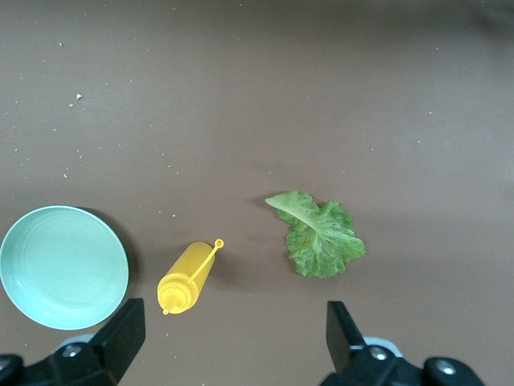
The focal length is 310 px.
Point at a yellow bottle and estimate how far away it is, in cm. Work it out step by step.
Position in the image: (179, 289)
Opposite edges: (172, 266), (204, 282)
Span in the image = sqrt((204 - 172)**2 + (282 - 266)**2) = 36 px
Actual span ~ 4.4 cm
Distance = focal length * actual span / span in the image = 310 * 4.4 / 36 = 37.9 cm
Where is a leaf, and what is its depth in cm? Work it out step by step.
Position in the image: (322, 243)
Opposite edges: (302, 193), (336, 273)
Span in the image = sqrt((336 - 302)**2 + (273 - 193)**2) = 87 px
Actual span ~ 13.8 cm
Distance = focal length * actual span / span in the image = 310 * 13.8 / 87 = 49.2 cm
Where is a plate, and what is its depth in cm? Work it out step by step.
Position in the image: (65, 265)
Opposite edges: (64, 206), (64, 329)
Span in the image = 329 - 206 = 123 px
Actual span ~ 19.6 cm
Distance = focal length * actual span / span in the image = 310 * 19.6 / 123 = 49.4 cm
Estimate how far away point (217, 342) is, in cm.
51.5
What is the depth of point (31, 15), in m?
0.45
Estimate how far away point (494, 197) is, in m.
0.48
